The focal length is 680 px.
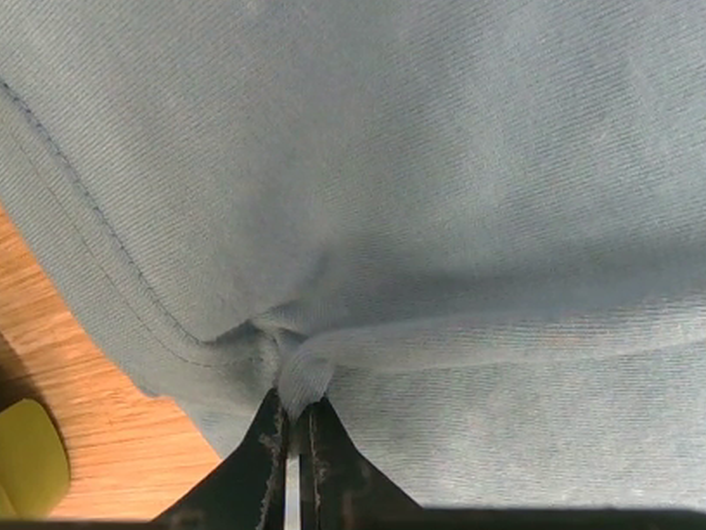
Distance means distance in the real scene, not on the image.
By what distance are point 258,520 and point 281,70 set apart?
7.0 centimetres

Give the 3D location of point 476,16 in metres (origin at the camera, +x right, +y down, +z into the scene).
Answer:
(0.017, -0.034, 0.098)

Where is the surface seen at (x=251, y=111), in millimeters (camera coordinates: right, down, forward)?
(-17, -26, 117)

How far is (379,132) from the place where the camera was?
0.366 ft

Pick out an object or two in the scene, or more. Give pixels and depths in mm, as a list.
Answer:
- hem [298,369]: 139 mm

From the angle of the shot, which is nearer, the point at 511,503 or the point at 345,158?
the point at 345,158

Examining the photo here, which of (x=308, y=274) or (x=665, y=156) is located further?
(x=308, y=274)

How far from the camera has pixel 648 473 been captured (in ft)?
0.419

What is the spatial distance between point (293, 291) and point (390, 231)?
0.025 meters

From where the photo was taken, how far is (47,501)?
0.611 feet

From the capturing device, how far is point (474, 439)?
0.453 feet

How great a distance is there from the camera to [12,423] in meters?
0.173

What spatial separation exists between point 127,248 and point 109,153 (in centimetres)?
2.1

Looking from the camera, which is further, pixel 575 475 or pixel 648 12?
pixel 575 475

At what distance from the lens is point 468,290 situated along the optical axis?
0.121 meters

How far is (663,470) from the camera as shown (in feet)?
0.414

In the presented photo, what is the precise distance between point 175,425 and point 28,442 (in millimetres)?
43

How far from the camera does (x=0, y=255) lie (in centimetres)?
15.8
